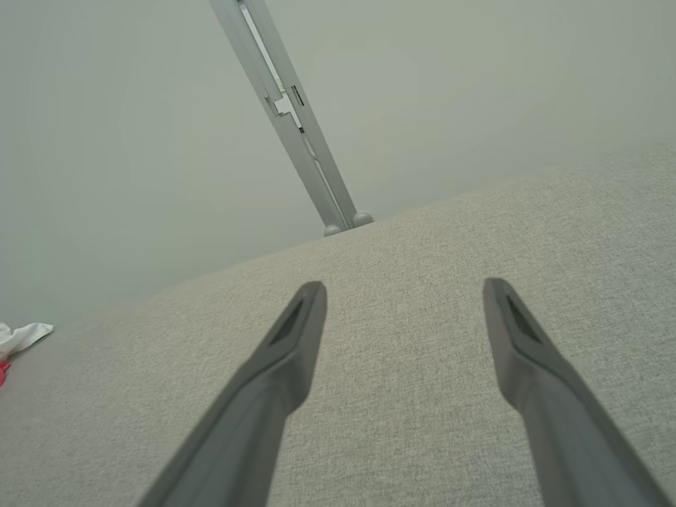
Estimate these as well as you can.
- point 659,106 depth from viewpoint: 24.2 in
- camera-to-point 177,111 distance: 28.9 in
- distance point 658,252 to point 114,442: 16.5 in
